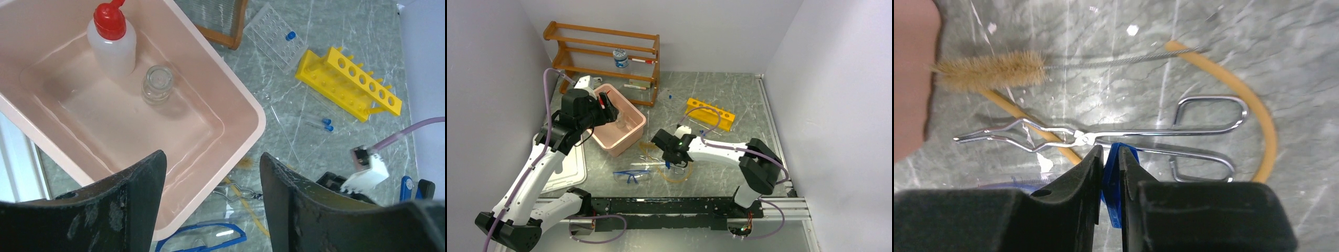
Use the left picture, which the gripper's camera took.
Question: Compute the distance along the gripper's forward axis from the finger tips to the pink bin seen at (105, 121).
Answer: roughly 0.154 m

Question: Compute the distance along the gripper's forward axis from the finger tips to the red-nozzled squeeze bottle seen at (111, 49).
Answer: roughly 0.173 m

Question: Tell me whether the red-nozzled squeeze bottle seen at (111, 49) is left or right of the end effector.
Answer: left

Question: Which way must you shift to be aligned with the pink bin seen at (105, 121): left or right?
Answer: left

